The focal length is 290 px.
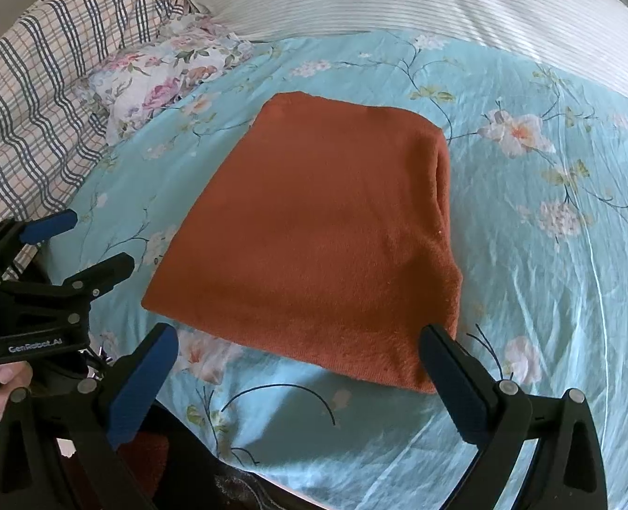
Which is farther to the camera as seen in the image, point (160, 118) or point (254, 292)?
point (160, 118)

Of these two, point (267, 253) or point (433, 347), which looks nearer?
point (433, 347)

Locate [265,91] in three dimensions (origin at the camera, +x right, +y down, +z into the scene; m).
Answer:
(-0.084, -0.293, 0.452)

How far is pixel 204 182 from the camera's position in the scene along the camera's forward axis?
339mm

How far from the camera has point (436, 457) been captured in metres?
0.119

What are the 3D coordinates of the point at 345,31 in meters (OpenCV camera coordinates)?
(0.078, -0.487, 0.488)

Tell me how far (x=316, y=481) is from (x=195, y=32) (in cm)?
92.4

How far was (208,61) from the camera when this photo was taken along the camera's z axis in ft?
1.804

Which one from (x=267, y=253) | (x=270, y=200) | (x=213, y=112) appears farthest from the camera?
(x=213, y=112)

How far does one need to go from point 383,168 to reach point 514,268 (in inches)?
5.58

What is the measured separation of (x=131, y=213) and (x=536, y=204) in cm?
47.9

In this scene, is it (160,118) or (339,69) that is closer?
(339,69)

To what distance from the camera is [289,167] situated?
0.263 m

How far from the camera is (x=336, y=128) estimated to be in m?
0.294

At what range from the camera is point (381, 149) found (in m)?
0.261

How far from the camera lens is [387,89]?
1.233ft

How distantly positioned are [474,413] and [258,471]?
6.56 inches

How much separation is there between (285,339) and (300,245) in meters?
0.071

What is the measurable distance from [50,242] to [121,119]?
1.081 ft

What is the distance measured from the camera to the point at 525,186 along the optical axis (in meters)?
0.222

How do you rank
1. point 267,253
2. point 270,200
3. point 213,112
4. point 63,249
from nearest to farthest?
1. point 267,253
2. point 270,200
3. point 63,249
4. point 213,112

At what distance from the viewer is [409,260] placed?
0.592 feet

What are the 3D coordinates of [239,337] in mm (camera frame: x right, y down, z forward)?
(-49, 56, 183)
